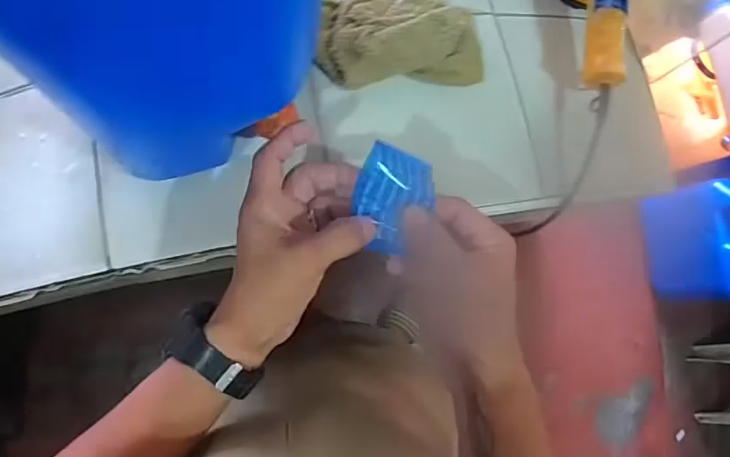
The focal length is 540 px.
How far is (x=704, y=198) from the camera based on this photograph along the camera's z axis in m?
1.240

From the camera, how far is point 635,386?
1.525 meters

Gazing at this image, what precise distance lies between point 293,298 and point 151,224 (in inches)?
7.28

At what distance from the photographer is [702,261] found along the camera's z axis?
4.160ft

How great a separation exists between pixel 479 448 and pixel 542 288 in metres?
0.995

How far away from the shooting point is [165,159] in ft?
1.397

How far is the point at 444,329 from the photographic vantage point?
0.369 meters

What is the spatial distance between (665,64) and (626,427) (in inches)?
44.21

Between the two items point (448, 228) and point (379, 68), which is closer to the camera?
point (448, 228)

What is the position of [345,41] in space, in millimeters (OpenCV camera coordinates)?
(-15, -169, 466)

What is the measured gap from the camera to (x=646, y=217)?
143.2cm

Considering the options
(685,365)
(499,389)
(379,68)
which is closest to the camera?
(499,389)

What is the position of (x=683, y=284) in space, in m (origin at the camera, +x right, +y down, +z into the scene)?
(0.927, 0.121, 1.364)

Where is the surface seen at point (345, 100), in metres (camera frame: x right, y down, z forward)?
(-0.017, -0.119, 0.487)

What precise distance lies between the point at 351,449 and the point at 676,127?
4.670 ft

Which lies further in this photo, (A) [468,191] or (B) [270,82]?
(A) [468,191]

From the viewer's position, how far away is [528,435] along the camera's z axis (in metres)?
0.354

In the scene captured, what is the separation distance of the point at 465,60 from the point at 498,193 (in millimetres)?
129

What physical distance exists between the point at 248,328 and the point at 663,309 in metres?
1.611

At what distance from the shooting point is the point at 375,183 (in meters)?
0.361

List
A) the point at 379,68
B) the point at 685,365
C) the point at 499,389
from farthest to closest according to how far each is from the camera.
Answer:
the point at 685,365
the point at 379,68
the point at 499,389

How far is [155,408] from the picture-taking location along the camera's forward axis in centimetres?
31.3
